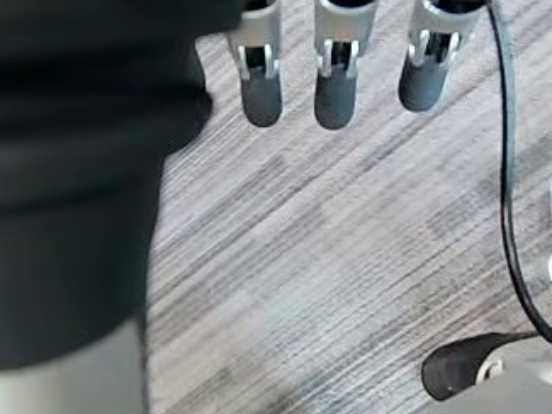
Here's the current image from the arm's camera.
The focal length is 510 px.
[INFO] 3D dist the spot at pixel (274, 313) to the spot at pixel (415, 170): 24.3 centimeters
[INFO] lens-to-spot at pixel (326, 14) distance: 14.5 centimeters
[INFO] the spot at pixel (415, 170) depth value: 61.8 centimeters
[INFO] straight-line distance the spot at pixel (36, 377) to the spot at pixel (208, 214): 60.1 centimeters
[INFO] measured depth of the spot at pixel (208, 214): 67.0 centimeters
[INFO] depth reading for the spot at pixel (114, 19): 5.4 centimeters
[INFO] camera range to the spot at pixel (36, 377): 7.2 centimeters
